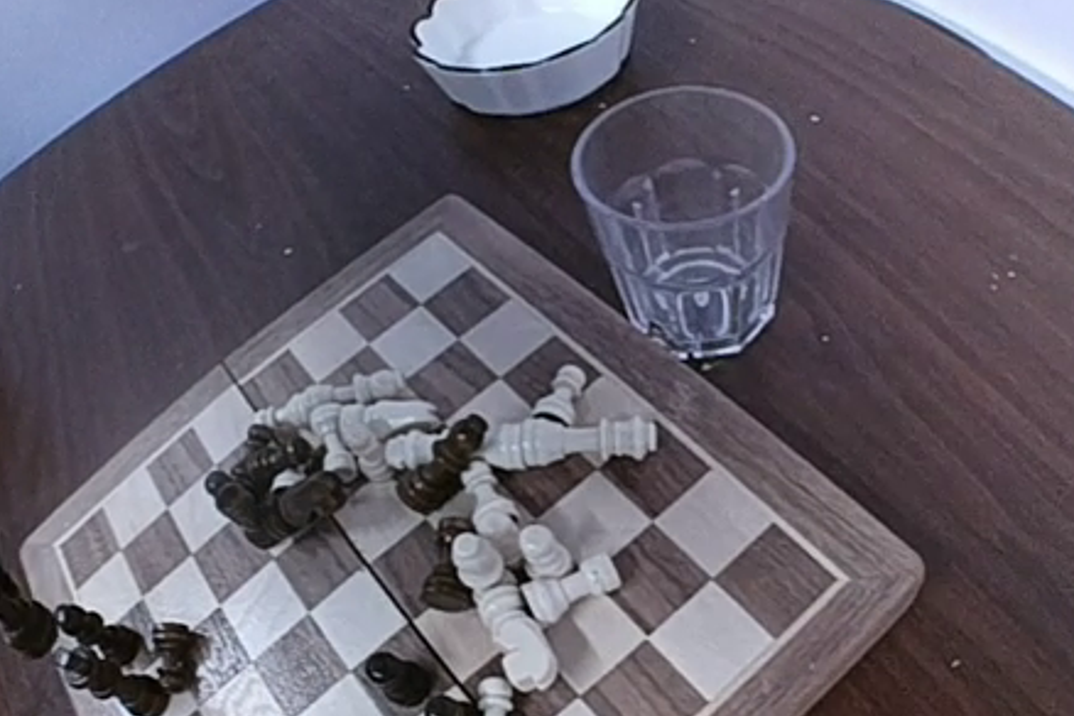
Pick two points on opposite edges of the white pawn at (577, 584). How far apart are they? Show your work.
Actual span ≈ 3.1 cm
Endpoints: (529, 609), (615, 566)
Span in the image = √((615 − 529)² + (609 − 566)²) = 96 px
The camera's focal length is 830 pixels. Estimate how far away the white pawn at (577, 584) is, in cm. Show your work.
Depth = focal length × actual span ÷ span in the image = 830 × 3.1 ÷ 96 = 26.8 cm
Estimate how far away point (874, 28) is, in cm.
44.7
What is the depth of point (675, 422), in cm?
31.0
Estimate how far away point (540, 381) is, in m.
0.334
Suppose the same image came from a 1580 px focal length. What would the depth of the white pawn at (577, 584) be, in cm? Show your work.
Depth = focal length × actual span ÷ span in the image = 1580 × 3.1 ÷ 96 = 51.0 cm
